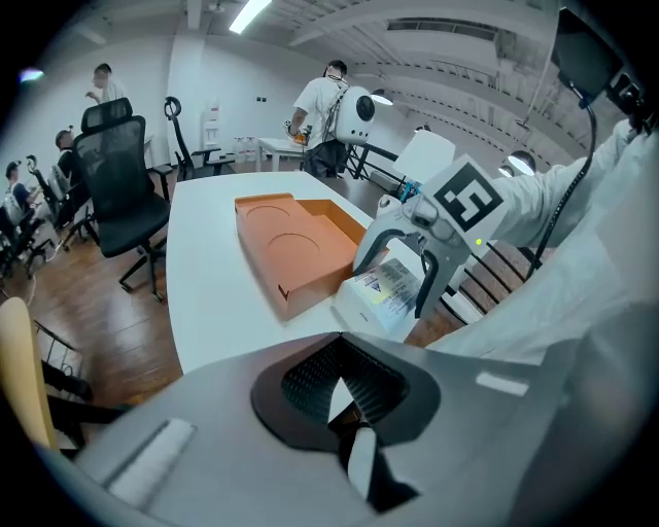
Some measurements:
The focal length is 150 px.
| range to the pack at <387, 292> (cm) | 20.7 |
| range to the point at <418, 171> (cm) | 40.1 |
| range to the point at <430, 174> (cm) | 39.0 |
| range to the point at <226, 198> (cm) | 39.5 |
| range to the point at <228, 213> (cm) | 34.9 |
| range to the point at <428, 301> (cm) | 17.4 |
